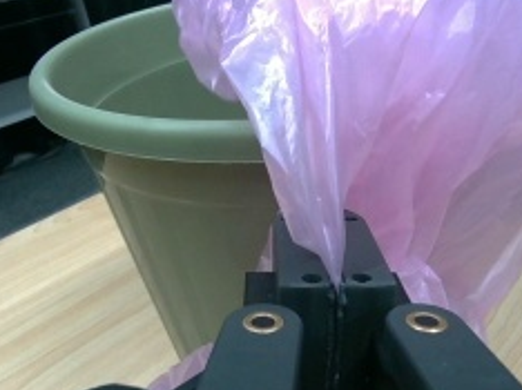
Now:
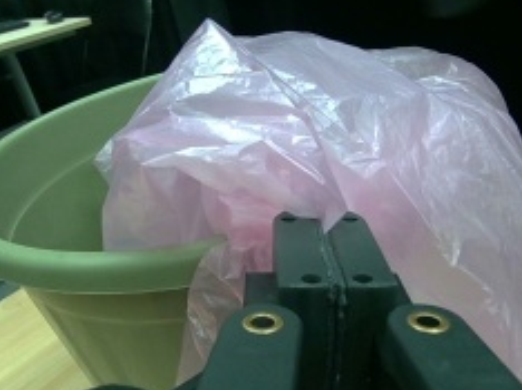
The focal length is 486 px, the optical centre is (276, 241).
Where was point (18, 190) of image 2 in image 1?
[92, 84]
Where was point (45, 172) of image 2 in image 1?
[118, 73]
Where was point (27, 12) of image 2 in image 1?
out of view
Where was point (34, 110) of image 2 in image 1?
hidden
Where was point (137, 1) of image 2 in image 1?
out of view
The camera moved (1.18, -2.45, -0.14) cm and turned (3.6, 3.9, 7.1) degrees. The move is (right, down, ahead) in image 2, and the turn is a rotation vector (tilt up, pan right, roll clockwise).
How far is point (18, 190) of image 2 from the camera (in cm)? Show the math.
In image 1: (92, 84)
Lens distortion: small
Corrected for the turn = (92, 84) rotated by (-3.6, -3.9, -7.1) degrees = (40, 139)
Shift in y = 139 - 190 = -51 px
Pixels from centre = 139 - 241 = -102 px
Depth = (focal length * move down - pixels from centre * move ahead) / shift = (486 * (-2.45) - (-102) * (-0.14)) / (-51) = (-1190.7 - 14.28) / (-51) = -1204.98 / (-51) = 23.6 cm
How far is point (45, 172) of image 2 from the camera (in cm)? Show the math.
In image 1: (118, 73)
Lens distortion: small
Corrected for the turn = (118, 73) rotated by (-3.6, -3.9, -7.1) degrees = (66, 125)
Shift in y = 125 - 172 = -47 px
Pixels from centre = 125 - 241 = -116 px
Depth = (focal length * move down - pixels from centre * move ahead) / shift = (486 * (-2.45) - (-116) * (-0.14)) / (-47) = (-1190.7 - 16.24) / (-47) = -1206.94 / (-47) = 25.7 cm
